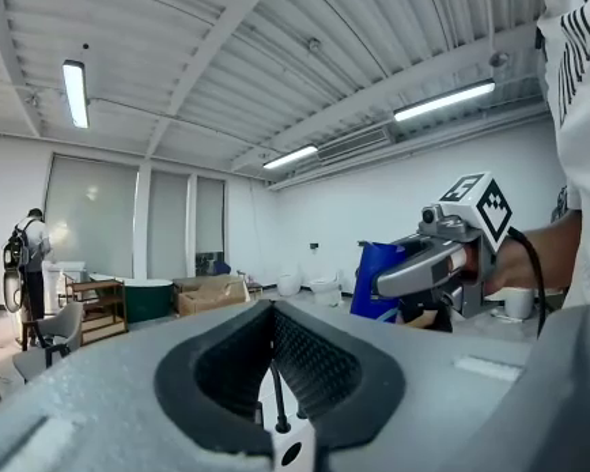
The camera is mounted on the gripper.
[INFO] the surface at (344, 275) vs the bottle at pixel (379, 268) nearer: the bottle at pixel (379, 268)
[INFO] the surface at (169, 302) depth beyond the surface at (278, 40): 5 feet
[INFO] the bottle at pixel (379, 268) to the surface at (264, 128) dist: 11 feet
